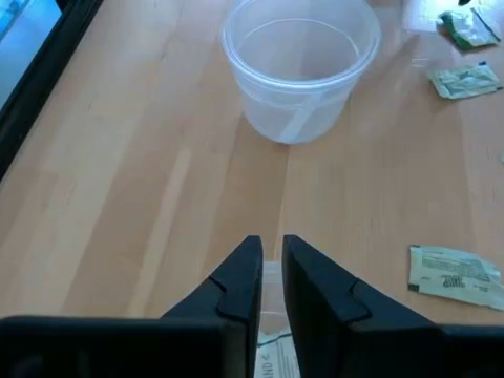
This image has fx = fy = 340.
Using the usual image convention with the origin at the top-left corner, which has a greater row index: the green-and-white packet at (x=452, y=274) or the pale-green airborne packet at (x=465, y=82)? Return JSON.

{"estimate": "the green-and-white packet"}

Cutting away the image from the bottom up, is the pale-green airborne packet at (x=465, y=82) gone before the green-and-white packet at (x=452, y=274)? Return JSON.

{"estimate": "no"}

